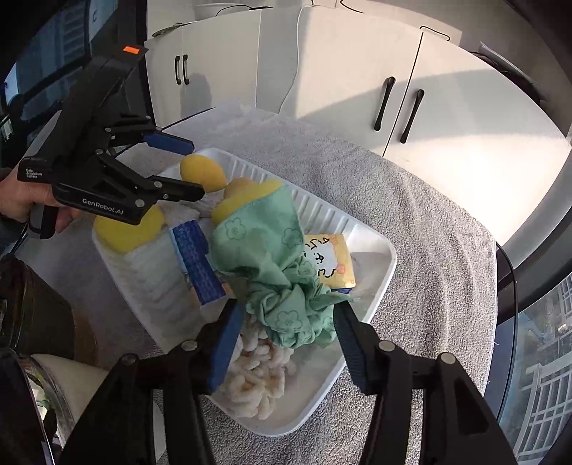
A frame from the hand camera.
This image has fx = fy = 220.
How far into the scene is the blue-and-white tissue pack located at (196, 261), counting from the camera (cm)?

Close to 13.8 cm.

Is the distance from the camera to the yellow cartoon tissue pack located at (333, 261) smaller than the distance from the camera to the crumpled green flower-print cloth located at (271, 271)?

no

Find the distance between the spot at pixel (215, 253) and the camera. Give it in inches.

It's about 4.7 in away.

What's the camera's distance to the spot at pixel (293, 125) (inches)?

It's roughly 15.6 in from the lens.

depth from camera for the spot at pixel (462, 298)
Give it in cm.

It's about 19.7 cm away.

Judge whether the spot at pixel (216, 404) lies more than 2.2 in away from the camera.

yes

